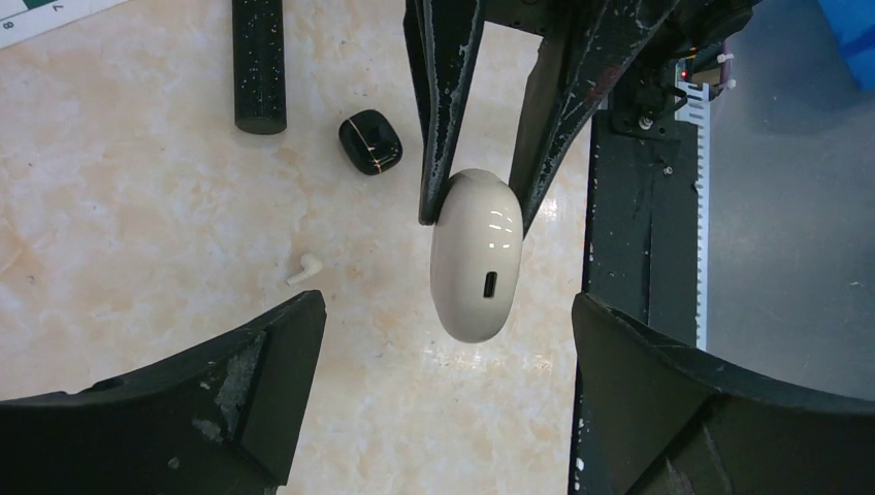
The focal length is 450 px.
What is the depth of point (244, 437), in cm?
9.3
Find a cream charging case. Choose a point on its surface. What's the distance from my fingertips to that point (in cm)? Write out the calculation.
Where the fingertips would meet: pixel (444, 305), depth ≈ 14.9 cm
Cream charging case: pixel (478, 227), depth ≈ 12.4 cm
Forward = object depth − fingertip depth = 12.4 − 14.9 = -2.5 cm
Right of the fingertips ≈ 0.9 cm
Down from the fingertips ≈ -2.5 cm
Straight-line distance = √(forward² + right² + down²) = √((-2.5)² + 0.9² + (-2.5)²) = 3.6 cm
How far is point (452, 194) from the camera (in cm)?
13.5
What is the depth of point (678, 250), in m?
0.44
